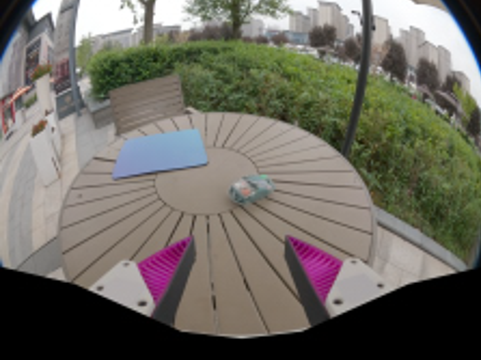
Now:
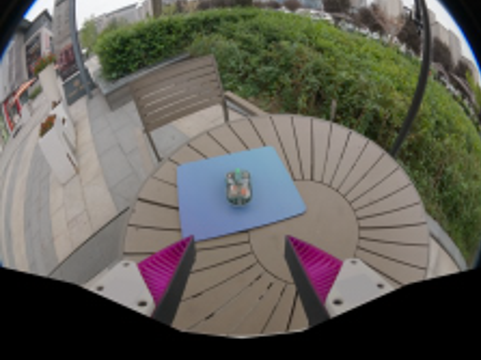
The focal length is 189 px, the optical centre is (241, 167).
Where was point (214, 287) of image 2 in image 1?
[117, 208]
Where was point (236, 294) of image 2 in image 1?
[130, 213]
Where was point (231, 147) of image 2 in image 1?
[167, 129]
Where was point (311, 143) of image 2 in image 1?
[234, 127]
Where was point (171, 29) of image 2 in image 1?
[157, 57]
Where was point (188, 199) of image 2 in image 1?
[124, 156]
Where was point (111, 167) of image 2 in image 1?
hidden
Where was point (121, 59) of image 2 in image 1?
[110, 80]
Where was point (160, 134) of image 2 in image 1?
hidden
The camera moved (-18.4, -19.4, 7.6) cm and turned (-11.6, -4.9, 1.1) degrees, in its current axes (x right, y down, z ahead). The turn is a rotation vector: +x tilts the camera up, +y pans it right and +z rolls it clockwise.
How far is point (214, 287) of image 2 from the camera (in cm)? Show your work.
Match in image 1: (117, 208)
Lens distortion: too large to triangulate
Depth by eye: about 28.5 cm
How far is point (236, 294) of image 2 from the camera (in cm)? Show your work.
Match in image 1: (130, 213)
Lens distortion: too large to triangulate
Depth by eye: about 27.6 cm
